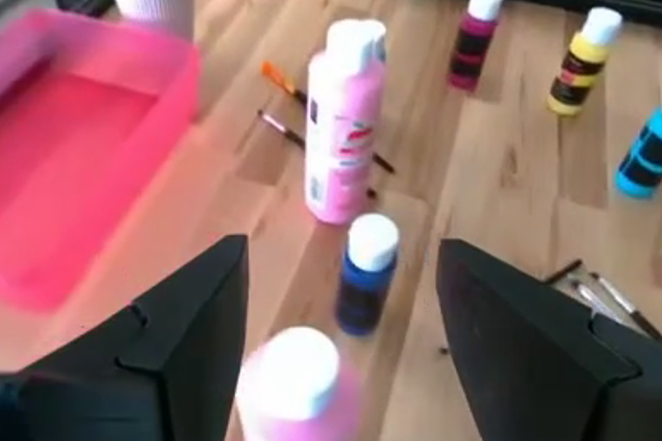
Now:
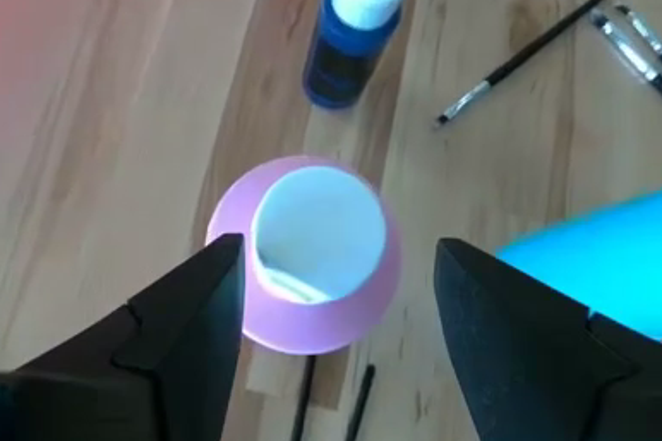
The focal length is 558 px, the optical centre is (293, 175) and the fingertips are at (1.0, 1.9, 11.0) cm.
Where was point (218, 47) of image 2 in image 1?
[273, 281]
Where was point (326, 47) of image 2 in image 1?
[346, 284]
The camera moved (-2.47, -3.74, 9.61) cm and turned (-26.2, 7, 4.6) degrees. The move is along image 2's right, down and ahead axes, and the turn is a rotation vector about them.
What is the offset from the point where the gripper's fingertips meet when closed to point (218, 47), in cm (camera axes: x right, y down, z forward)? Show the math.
Same point in image 1: (273, 281)
Lens distortion: small
Corrected for the turn = (273, 281) rotated by (26.2, -7, -4.6) degrees = (200, 25)
Parallax in y = 25 - 47 = -22 px
Pixels from centre = 25 - 175 = -150 px
Depth = (focal length · move down - pixels from centre · move ahead) / parallax = (558 · (-3.74) - (-150) · 9.61) / (-22) = (-2086.92 - (-1441.5)) / (-22) = -645.42 / (-22) = 29.3 cm
Right of the camera = (x - centre x) · depth / focal length = (218 - 293) · 29.3 / 558 = -3.9 cm
Down from the camera = (y - centre y) · depth / focal length = (47 - 175) · 29.3 / 558 = -6.7 cm
Offset = (right, down, depth) - fingertips = (-3.9, -6.7, 29.3) - (1.0, 1.9, 11.0) = (-4.9, -8.6, 18.3) cm
Would the fingertips close on that exact spot? no
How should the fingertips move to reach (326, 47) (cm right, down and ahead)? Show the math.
Same point in image 1: (346, 284)
Lens distortion: small
Corrected for the turn = (346, 284) rotated by (26.2, -7, -4.6) degrees = (275, 22)
Parallax in x = 275 - 326 = -51 px
Pixels from centre = 275 - 293 = -18 px
Depth = (focal length · move right - pixels from centre · move ahead) / parallax = (558 · (-2.47) - (-18) · 9.61) / (-51) = (-1378.26 - (-172.98)) / (-51) = -1205.28 / (-51) = 23.6 cm
Right of the camera = (x - centre x) · depth / focal length = (326 - 293) · 23.6 / 558 = 1.4 cm
Down from the camera = (y - centre y) · depth / focal length = (47 - 175) · 23.6 / 558 = -5.4 cm
Offset = (right, down, depth) - fingertips = (1.4, -5.4, 23.6) - (1.0, 1.9, 11.0) = (0.4, -7.3, 12.6) cm
Would the fingertips close on that exact spot? no
